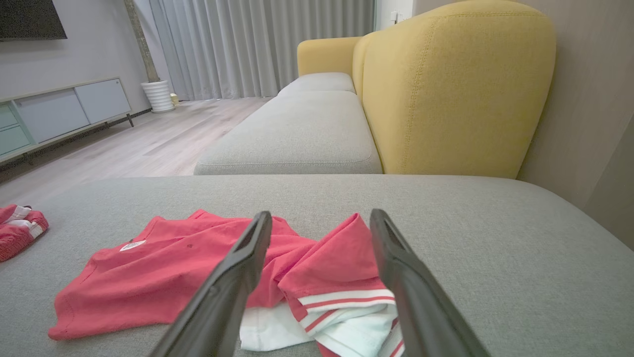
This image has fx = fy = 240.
Query: the spot at pixel [168, 166] further from lens than the spot at pixel [365, 168]
a. Yes
b. No
Result: a
Query: Tell me the distance between the camera and the spot at pixel [424, 295].
a. 13 centimeters
b. 7 centimeters
Result: b
Query: Please give distance of the spot at pixel [533, 305] from the spot at pixel [168, 166].
a. 184 centimeters
b. 114 centimeters
Result: a
Query: Need depth of the spot at pixel [533, 305] from the camera.
a. 24 centimeters
b. 51 centimeters
c. 35 centimeters
d. 16 centimeters
Result: a
Query: In the actual world, the spot at pixel [49, 58] is how far from the spot at pixel [365, 168]?
a. 103 centimeters
b. 312 centimeters
c. 60 centimeters
d. 179 centimeters
Result: b
Query: distance camera the spot at pixel [174, 233]
a. 33 centimeters
b. 20 centimeters
c. 54 centimeters
d. 88 centimeters
Result: a
Query: Report the point-to-point distance between the spot at pixel [174, 233] and the spot at pixel [504, 99].
a. 66 centimeters
b. 547 centimeters
c. 270 centimeters
d. 133 centimeters
Result: a
Query: Is the spot at pixel [49, 58] located more distant from the camera compared to the spot at pixel [504, 99]?
a. Yes
b. No
Result: a
